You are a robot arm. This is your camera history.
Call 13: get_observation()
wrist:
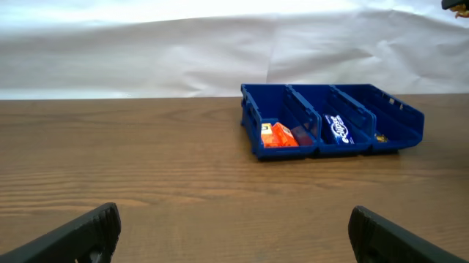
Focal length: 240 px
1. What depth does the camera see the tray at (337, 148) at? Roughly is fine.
16 inches
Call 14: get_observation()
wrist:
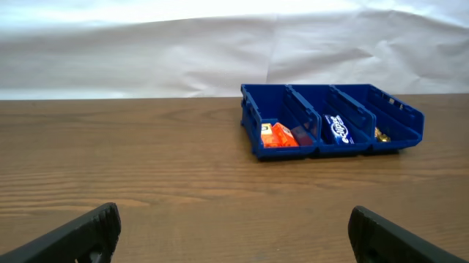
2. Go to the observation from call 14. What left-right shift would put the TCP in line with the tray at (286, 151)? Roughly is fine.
Right 3 inches
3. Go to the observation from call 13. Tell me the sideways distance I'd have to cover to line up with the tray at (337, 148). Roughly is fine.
Right 6 inches
